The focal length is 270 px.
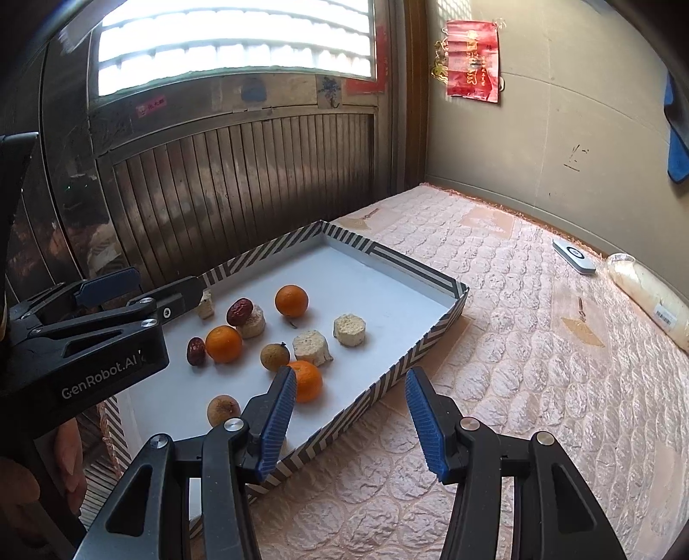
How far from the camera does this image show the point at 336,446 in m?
0.168

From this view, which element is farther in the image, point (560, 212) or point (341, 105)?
point (560, 212)

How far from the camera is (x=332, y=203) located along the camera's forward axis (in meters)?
0.604

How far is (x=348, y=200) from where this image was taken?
25.27 inches

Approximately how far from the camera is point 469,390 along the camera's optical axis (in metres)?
0.196

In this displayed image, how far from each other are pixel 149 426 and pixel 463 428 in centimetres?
23.9

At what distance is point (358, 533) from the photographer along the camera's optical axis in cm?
11.9

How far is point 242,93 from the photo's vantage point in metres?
0.300

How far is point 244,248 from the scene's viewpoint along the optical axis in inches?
18.40

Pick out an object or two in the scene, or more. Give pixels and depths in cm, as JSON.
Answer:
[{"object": "pink quilted mattress", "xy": [538, 366], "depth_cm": 20.6}]

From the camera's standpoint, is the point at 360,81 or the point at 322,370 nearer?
the point at 322,370

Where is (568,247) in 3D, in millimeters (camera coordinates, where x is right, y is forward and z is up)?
(422, 364, 113)

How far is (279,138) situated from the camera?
41.2 centimetres

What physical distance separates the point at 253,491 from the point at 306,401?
0.079 metres

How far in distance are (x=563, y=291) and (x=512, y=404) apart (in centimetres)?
23.5

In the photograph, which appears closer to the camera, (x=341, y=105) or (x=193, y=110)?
(x=193, y=110)

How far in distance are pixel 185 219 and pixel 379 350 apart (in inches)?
13.91

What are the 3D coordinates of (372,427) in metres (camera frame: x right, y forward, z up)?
(0.019, 0.179, -0.088)
